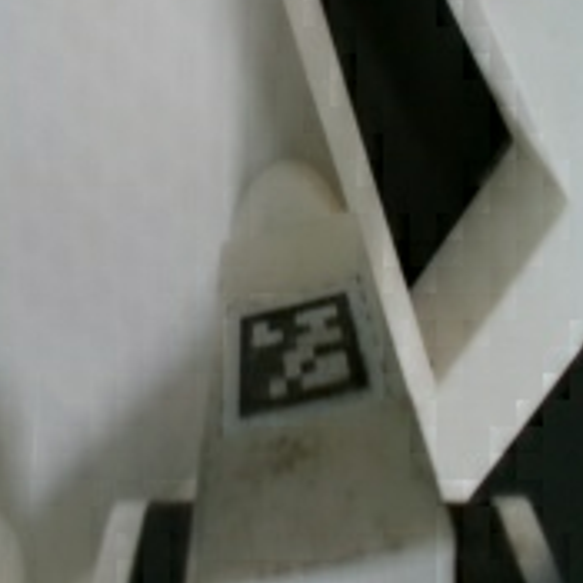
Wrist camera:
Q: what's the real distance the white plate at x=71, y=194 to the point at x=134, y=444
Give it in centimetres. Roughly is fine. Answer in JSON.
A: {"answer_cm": 5}
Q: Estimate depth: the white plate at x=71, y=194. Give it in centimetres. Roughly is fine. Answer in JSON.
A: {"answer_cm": 14}
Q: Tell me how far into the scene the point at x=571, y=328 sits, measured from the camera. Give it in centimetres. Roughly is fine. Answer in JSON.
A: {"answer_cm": 13}
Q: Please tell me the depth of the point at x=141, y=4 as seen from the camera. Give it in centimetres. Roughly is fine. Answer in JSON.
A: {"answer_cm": 13}
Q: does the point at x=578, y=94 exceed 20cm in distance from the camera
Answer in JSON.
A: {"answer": false}
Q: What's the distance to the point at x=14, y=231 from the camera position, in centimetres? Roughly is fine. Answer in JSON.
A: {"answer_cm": 14}
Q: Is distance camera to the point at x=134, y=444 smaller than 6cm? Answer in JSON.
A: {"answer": false}
